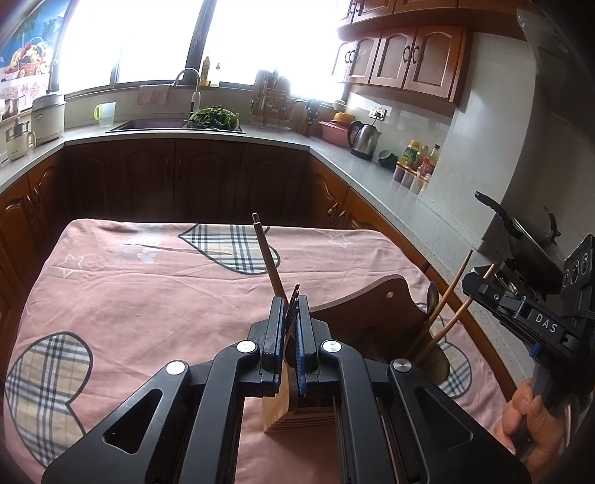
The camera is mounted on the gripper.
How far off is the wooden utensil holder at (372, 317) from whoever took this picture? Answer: That's 163 millimetres.
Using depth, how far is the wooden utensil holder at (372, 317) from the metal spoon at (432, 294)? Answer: About 78 millimetres.
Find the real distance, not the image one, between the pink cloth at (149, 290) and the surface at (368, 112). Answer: approx 1797 millimetres
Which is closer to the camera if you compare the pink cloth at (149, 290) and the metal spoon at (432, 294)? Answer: The metal spoon is in front.
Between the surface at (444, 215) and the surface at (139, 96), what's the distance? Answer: Around 1921 millimetres, point to point.
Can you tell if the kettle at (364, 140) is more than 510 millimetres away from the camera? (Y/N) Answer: Y
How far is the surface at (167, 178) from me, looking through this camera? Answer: Approximately 1073 millimetres.
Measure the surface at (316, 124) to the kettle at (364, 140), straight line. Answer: Straight line: 436 millimetres.
